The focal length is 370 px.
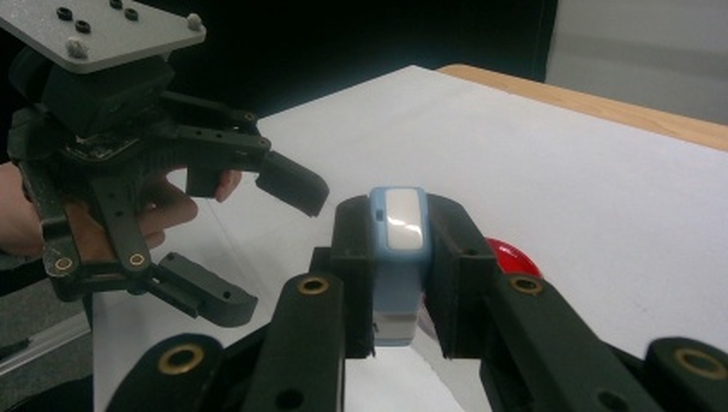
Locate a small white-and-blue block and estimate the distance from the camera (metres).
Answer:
(399, 258), 0.087 metres

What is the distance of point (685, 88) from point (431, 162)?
1.462 meters

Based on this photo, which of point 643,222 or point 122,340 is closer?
point 122,340

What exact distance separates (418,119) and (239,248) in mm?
265

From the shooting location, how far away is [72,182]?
156mm

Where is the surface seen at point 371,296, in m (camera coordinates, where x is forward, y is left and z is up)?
(0.075, -0.002, -0.018)

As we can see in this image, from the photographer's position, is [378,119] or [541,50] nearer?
[378,119]

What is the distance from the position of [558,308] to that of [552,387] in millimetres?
18

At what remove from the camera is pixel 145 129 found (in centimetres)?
17.5

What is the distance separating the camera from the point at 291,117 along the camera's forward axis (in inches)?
20.08

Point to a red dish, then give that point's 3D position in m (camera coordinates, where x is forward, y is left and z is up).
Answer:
(514, 256), at (0.240, -0.097, -0.033)

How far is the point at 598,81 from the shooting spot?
1.501 m

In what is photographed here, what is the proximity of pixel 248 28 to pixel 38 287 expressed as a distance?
1.274 metres

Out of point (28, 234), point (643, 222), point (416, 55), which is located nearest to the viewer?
point (28, 234)

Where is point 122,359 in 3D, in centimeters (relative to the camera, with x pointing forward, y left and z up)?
(23.5, 15.3, -9.8)

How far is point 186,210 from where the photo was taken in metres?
0.226

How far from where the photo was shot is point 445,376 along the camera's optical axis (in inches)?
7.86

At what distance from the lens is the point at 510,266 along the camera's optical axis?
0.236 meters

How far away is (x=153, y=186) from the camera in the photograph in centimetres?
21.5
